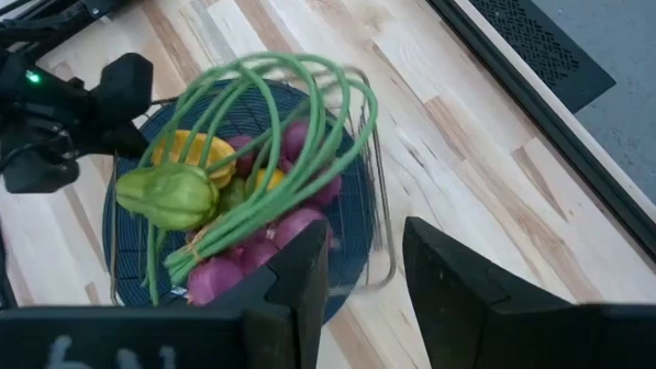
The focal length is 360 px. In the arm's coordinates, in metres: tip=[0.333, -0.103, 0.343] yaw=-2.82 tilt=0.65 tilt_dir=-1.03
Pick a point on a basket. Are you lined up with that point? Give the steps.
Basket: at (363, 252)
Going straight down, the gripper lands at: (385, 264)
Gap right in the image ≈ -0.025 m
Gap up in the image ≈ 0.014 m
Image right, in the arm's axes = (cos(yaw), sin(yaw)) = (cos(-2.82), sin(-2.82)) = (-0.949, -0.316)
Image up, in the arm's axes = (-sin(yaw), cos(yaw)) = (0.316, -0.949)
Move = gap right * image right + gap up * image up = -0.025 * (-0.949, -0.316) + 0.014 * (0.316, -0.949) = (0.028, -0.005) m
New position = tip + move = (0.333, -0.103) + (0.028, -0.005) = (0.361, -0.108) m
Length of the move = sqrt(0.028^2 + (-0.005)^2) = 0.028 m
Lined up (within 0.02 m)? 0.028 >= 0.02, so no
